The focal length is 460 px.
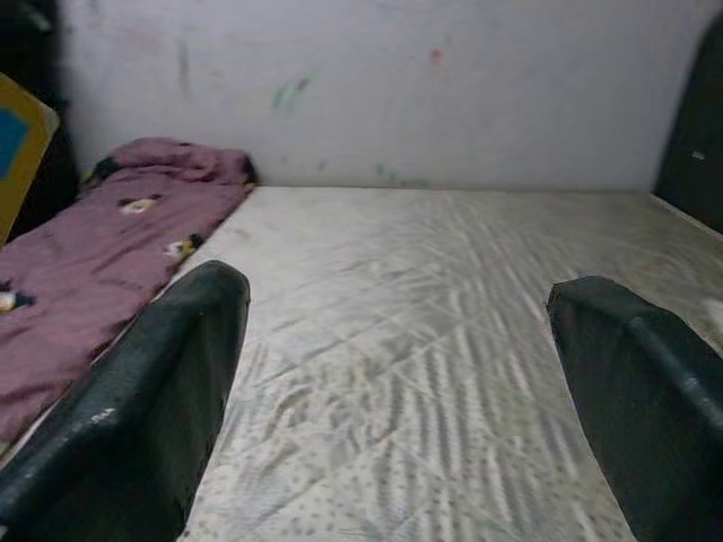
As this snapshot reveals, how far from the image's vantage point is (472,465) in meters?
0.556

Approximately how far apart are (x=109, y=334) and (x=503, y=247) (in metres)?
0.841

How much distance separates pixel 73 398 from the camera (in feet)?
0.189

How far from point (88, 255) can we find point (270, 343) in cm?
52.0

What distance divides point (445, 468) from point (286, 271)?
553 mm

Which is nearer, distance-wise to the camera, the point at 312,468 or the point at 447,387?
the point at 312,468

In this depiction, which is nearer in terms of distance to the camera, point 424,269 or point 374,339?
point 374,339

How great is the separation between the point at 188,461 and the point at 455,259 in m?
0.993

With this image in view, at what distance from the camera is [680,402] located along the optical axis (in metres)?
0.063

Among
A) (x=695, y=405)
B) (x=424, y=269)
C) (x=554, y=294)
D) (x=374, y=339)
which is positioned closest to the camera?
(x=695, y=405)

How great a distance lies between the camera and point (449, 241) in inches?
44.15

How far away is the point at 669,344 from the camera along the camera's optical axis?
68mm

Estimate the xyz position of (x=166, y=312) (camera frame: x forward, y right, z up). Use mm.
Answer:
(72, -31, -8)

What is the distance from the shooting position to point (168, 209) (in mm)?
1214

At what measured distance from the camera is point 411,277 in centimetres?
95.9

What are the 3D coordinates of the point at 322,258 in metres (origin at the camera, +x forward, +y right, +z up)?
(1.035, -0.088, 0.014)

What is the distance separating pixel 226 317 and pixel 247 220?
1181 millimetres

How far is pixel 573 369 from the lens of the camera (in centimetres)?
9.4

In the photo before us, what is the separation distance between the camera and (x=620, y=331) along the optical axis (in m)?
0.076

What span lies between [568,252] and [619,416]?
3.575ft

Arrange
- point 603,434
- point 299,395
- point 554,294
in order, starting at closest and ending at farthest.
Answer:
point 603,434 < point 554,294 < point 299,395

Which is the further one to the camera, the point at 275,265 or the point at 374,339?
the point at 275,265

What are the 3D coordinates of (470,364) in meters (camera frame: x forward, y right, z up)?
(0.719, 0.170, -0.157)
